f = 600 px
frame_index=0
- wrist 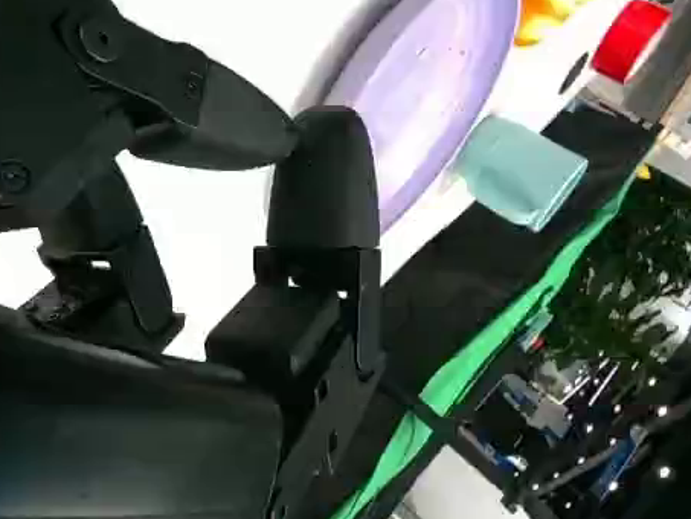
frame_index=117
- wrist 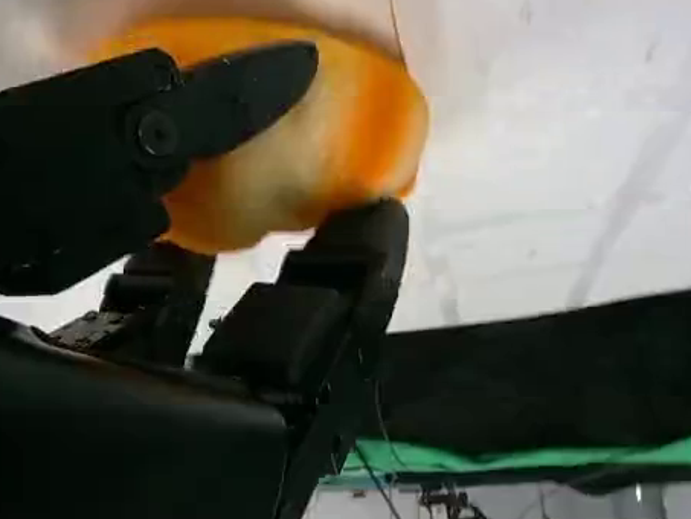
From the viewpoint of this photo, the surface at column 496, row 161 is 23.1 centimeters away.
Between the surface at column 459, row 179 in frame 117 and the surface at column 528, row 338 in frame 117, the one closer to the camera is the surface at column 459, row 179 in frame 117.
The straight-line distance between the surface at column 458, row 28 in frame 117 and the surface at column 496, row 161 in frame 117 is 8.0 centimeters.
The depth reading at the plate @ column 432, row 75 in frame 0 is 39.4 centimeters.
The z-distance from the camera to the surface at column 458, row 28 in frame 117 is 15.9 centimeters.
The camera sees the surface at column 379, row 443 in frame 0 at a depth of 93.9 centimeters.
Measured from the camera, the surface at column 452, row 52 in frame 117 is 16.8 centimeters away.
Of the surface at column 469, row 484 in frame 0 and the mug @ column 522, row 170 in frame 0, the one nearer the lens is the mug @ column 522, row 170 in frame 0.
